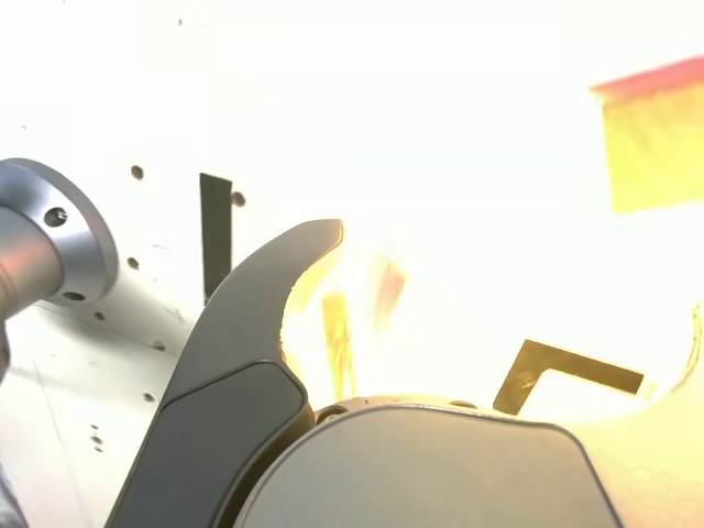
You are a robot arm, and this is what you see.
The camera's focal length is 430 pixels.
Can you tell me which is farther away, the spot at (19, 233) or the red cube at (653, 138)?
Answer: The spot at (19, 233).
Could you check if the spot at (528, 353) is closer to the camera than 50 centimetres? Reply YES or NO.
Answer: YES.
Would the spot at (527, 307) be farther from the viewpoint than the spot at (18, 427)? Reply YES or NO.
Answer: NO.
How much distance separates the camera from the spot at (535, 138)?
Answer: ~17.9 centimetres.
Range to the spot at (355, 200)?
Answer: ~21.6 centimetres.
